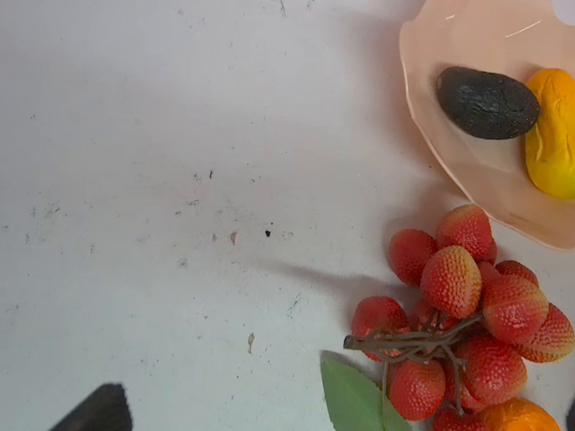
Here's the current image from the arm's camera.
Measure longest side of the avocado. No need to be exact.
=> About 0.09 m.
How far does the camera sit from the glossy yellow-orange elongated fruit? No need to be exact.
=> About 0.37 m.
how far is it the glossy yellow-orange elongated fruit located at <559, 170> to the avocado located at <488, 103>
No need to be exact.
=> About 0.08 m.
